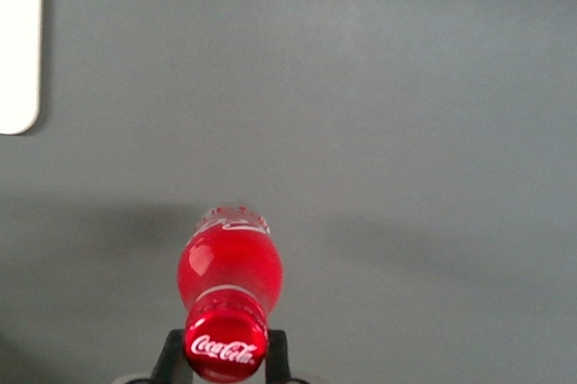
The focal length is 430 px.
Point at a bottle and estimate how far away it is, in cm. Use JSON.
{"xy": [217, 329], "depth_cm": 13.7}
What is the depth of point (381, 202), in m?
0.506
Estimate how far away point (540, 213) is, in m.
0.517
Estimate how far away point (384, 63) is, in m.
0.468
